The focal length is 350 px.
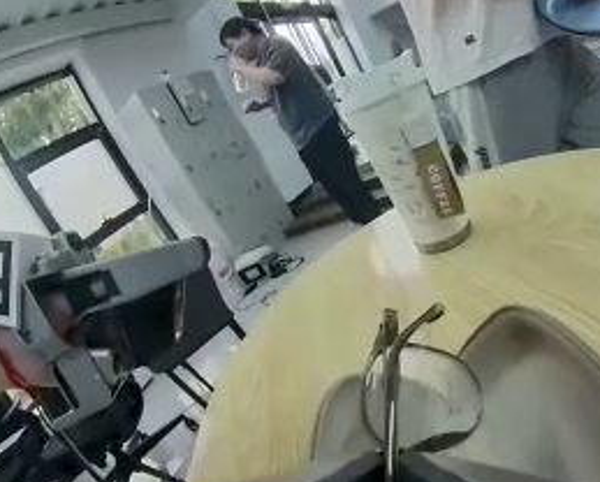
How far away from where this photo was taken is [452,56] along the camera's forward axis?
668mm

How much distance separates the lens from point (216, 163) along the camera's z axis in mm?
3263

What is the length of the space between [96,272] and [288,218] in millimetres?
3525

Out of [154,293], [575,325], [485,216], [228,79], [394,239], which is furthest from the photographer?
[228,79]

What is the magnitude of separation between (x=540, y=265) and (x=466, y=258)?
0.256 ft

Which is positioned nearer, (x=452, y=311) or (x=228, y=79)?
(x=452, y=311)

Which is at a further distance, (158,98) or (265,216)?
(265,216)

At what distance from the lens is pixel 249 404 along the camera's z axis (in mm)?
312

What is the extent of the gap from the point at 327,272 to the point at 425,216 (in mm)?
178

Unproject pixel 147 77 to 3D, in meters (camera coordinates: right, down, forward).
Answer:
(-1.546, -1.603, 3.395)

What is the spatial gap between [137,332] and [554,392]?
32.6 cm

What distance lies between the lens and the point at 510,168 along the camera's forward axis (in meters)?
0.439

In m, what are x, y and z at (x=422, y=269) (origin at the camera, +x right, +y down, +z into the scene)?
(0.124, 0.028, 0.341)

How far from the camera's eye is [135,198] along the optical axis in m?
3.557

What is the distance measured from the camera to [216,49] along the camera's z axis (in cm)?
409.1

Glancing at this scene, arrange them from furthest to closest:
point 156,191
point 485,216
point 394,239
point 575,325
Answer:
point 156,191 > point 394,239 > point 485,216 > point 575,325

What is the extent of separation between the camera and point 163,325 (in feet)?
1.040

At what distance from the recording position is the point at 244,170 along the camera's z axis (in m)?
3.479

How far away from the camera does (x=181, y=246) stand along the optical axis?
0.912 ft

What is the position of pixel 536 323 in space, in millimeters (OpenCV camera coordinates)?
(113, 38, 140)

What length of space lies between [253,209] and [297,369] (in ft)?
10.510

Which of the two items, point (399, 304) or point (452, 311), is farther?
point (399, 304)

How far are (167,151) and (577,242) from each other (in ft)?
10.332
